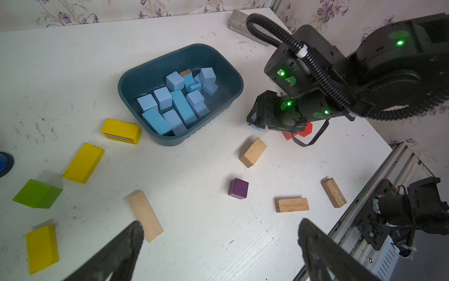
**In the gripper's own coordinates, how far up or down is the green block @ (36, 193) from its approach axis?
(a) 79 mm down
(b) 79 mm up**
a

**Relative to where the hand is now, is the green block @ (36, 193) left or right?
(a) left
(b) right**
a

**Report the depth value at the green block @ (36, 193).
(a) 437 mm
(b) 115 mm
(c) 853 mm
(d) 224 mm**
d

